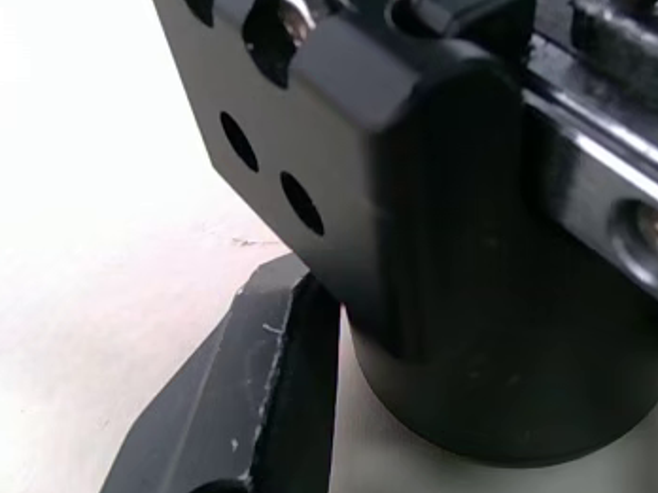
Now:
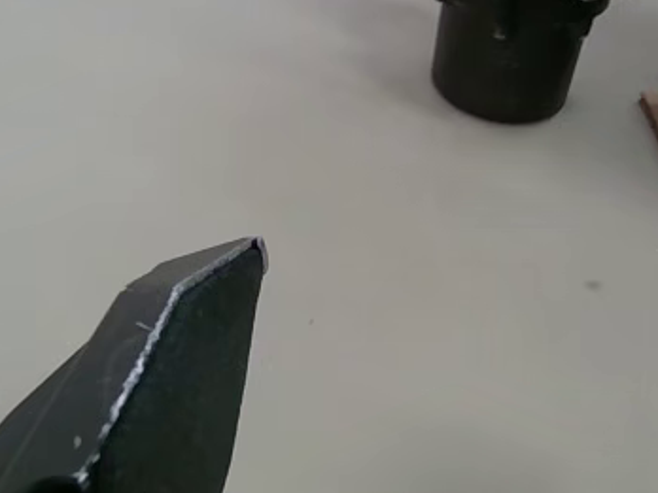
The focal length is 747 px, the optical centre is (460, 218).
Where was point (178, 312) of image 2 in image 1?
on the gripper
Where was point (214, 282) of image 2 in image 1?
on the gripper
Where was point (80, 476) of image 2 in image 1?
on the gripper
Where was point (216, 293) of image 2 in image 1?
on the gripper
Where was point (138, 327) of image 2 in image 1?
on the gripper
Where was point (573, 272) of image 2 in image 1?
out of view
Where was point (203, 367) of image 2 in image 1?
on the gripper
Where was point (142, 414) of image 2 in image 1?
on the gripper
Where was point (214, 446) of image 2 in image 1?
on the gripper
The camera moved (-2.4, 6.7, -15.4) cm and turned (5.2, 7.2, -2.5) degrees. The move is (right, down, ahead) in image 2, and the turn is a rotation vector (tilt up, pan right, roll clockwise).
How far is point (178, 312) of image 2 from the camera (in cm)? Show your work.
Same point in image 1: it moves with the camera, so can't triangulate
Estimated depth ~ 7.3 cm
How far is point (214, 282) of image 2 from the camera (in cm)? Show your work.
Same point in image 1: it moves with the camera, so can't triangulate
Estimated depth ~ 8.3 cm
